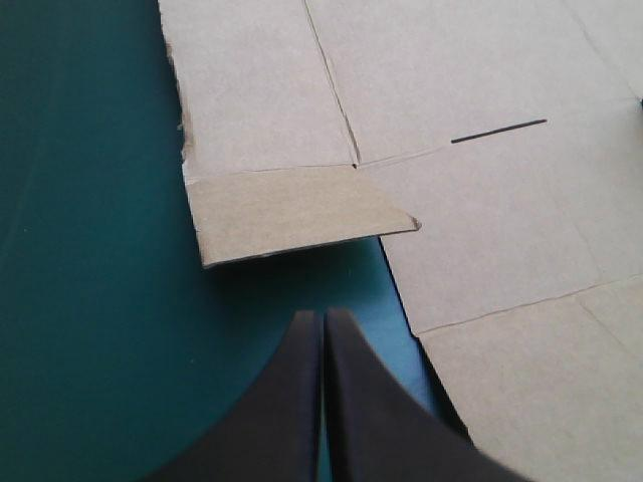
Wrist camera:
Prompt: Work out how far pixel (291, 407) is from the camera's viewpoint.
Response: 77 millimeters.

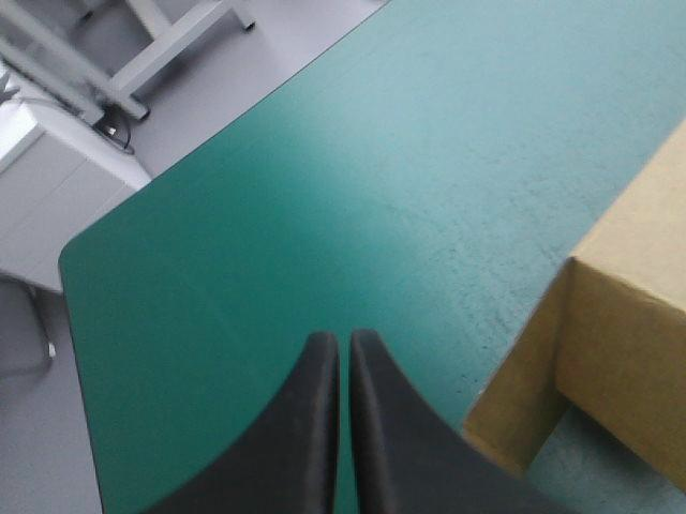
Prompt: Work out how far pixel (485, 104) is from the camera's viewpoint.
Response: 542 millimeters.

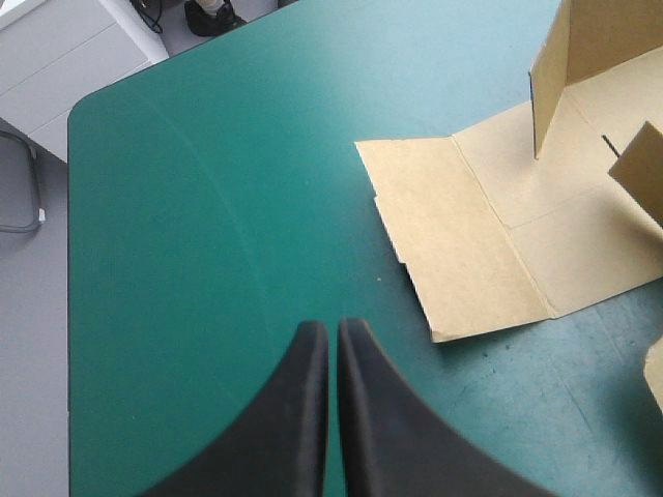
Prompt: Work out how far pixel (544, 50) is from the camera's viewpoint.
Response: 361 millimeters.

